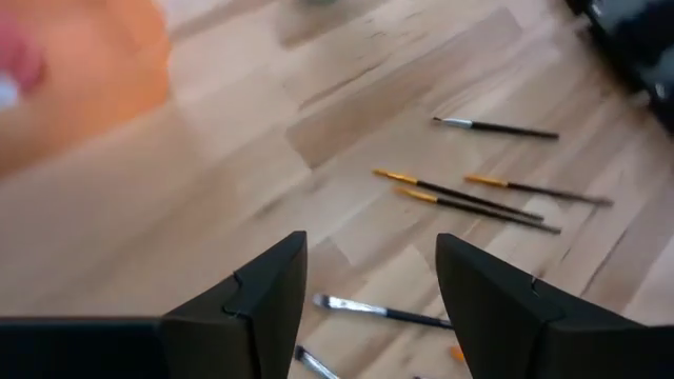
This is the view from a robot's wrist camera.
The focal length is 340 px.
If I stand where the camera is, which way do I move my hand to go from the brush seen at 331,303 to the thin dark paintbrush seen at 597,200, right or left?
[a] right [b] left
[a]
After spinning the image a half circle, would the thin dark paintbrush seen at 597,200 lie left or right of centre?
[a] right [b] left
[b]
